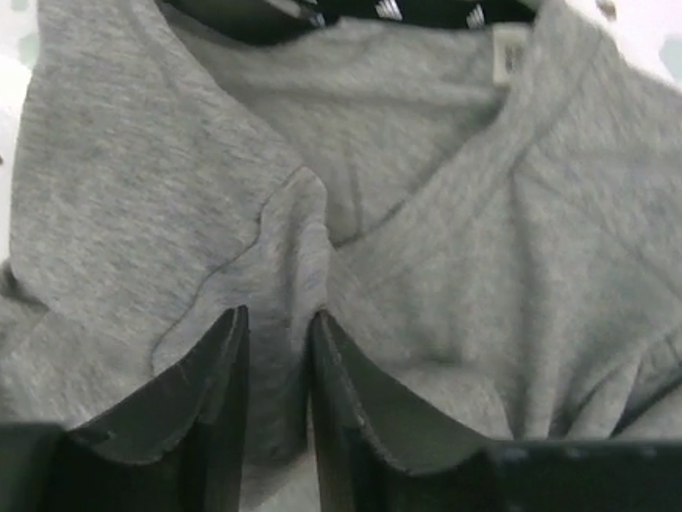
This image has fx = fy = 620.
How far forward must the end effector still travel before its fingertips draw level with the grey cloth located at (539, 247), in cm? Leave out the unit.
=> 4.6
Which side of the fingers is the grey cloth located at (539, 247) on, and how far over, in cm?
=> right 8.5
